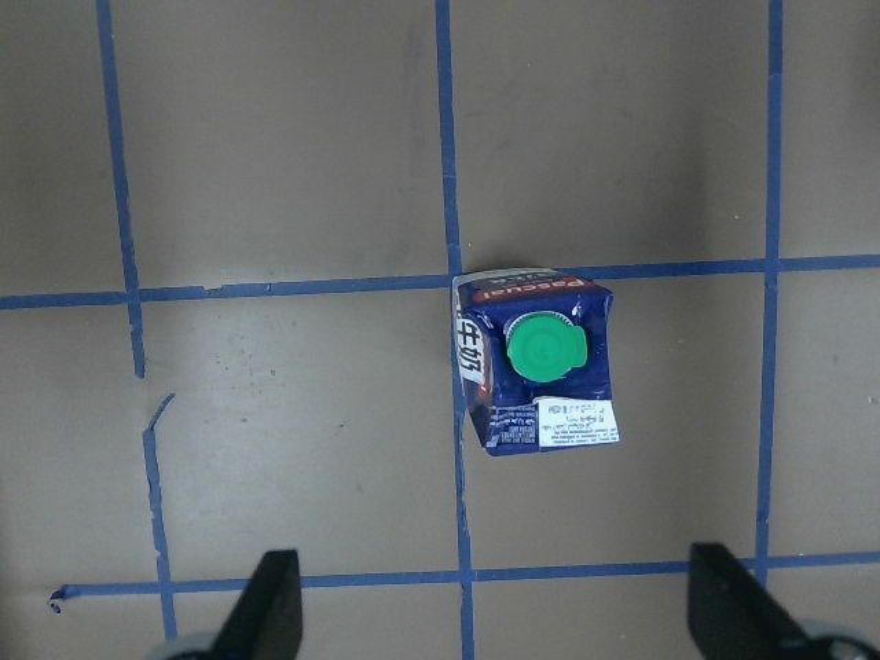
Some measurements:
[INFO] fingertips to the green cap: 14.6 cm
